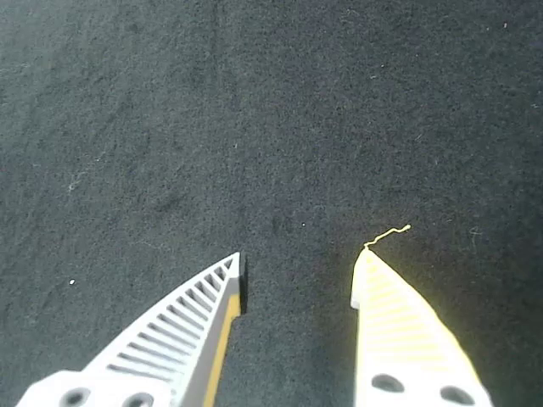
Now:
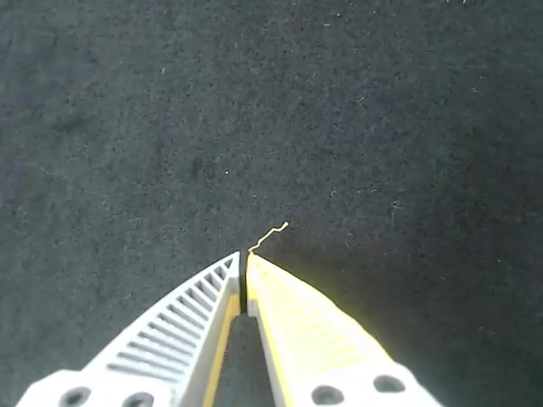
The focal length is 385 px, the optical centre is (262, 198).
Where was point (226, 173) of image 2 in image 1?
[303, 225]
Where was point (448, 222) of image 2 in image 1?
[535, 241]
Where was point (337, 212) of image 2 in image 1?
[415, 247]
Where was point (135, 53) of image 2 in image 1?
[211, 136]
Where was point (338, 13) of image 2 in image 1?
[382, 65]
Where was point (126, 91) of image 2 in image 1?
[209, 169]
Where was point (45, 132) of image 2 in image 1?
[149, 214]
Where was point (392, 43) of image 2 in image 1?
[440, 80]
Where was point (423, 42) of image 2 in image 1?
[471, 72]
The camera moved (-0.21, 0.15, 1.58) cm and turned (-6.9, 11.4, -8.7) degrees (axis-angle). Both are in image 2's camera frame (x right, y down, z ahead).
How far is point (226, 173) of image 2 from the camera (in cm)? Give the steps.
Match in image 1: (303, 225)
Lens distortion: small
With the camera's turn undone = (303, 225) rotated by (6.9, -11.4, 8.7) degrees = (225, 179)
Parallax in y = 179 − 173 = 6 px, too small to triangulate
Estimated depth ≈ 15.7 cm
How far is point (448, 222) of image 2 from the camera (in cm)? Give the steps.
Match in image 1: (535, 241)
Lens distortion: small
With the camera's turn undone = (535, 241) rotated by (6.9, -11.4, 8.7) degrees = (426, 223)
Parallax in x = 426 − 448 = -22 px
Pixels from centre = 426 − 262 = 164 px
Depth = (focal length × move right − pixels from centre × move ahead) / parallax = (385 × (-0.21) − 164 × 1.58) / (-22) = (-80.85 − 259.12) / (-22) = -339.97 / (-22) = 15.5 cm
